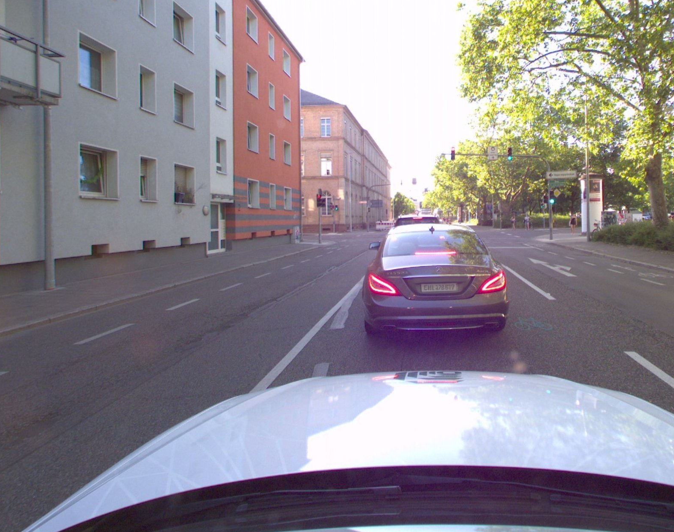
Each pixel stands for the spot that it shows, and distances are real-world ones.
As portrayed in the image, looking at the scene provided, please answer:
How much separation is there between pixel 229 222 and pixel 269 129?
6471 millimetres

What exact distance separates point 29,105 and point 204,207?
7.59m

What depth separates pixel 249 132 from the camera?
21.6 m

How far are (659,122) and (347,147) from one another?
35.5m

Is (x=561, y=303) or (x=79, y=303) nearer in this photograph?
(x=561, y=303)

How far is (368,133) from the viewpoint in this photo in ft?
187

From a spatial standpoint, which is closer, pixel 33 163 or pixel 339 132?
pixel 33 163

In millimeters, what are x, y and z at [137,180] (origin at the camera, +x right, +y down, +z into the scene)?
(-5658, -2575, 13433)

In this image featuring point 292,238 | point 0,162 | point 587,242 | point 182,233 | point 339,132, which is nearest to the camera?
point 0,162

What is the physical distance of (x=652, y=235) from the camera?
1418 centimetres

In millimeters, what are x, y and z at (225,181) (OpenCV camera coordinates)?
(-4552, -3616, 18713)

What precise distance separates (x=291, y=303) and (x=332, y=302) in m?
0.77

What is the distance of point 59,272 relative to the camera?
37.5ft

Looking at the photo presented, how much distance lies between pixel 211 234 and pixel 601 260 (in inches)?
580

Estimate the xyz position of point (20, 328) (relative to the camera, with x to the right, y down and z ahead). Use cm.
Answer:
(-466, 85, 762)

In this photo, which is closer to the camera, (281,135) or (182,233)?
(182,233)

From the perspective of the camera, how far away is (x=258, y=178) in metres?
21.8

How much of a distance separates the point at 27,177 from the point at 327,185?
35967 millimetres

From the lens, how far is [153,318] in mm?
7663

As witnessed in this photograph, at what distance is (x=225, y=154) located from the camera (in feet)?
61.2

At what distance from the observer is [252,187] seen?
71.8 ft

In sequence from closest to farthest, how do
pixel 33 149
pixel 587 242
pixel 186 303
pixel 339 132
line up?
pixel 186 303 < pixel 33 149 < pixel 587 242 < pixel 339 132

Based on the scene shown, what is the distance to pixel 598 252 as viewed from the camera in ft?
49.2
